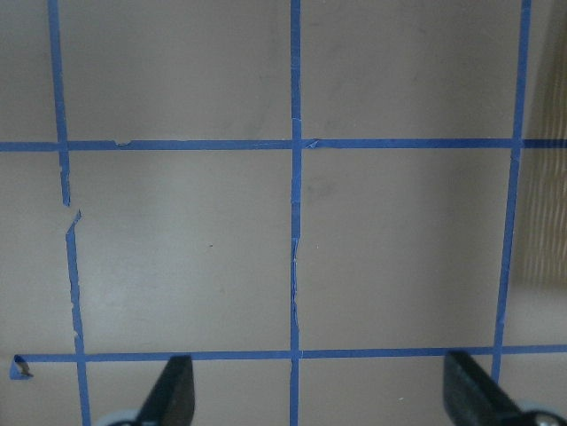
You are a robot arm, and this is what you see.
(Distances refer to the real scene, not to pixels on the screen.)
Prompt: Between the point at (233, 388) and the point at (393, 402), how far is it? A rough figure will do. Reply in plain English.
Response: The segment joining the point at (393, 402) and the point at (233, 388) has a length of 19 centimetres.

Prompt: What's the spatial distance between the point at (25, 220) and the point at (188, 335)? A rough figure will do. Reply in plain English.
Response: The point at (188, 335) lies at a distance from the point at (25, 220) of about 22 centimetres.

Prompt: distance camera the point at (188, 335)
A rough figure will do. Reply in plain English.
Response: The distance from the camera to the point at (188, 335) is 47 centimetres.

